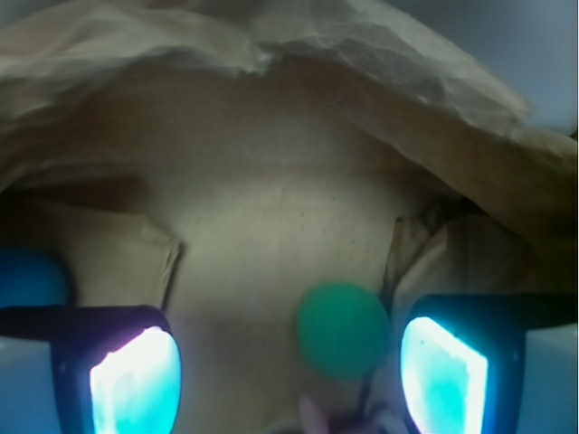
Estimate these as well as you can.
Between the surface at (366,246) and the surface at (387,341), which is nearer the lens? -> the surface at (387,341)
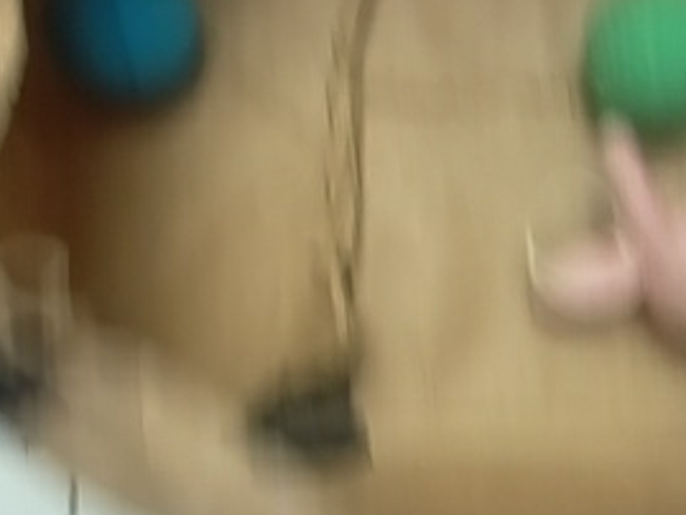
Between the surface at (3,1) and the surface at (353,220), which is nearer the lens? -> the surface at (3,1)
